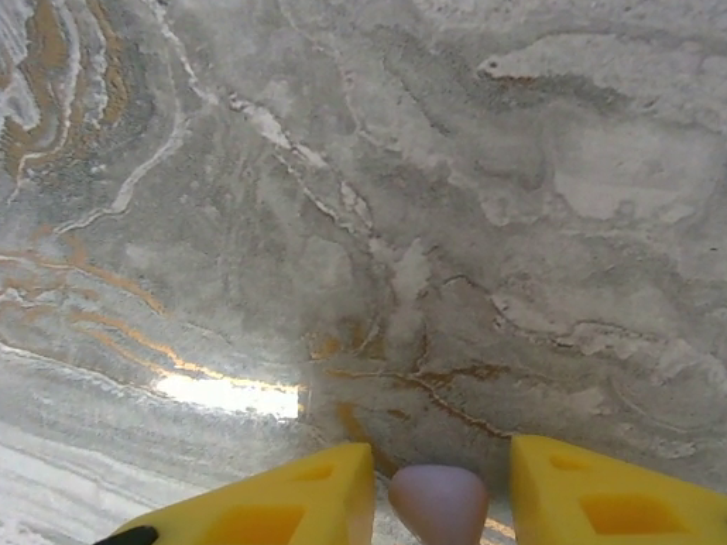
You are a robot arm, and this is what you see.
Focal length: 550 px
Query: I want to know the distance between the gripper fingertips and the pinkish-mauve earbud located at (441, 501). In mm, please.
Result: 8 mm.
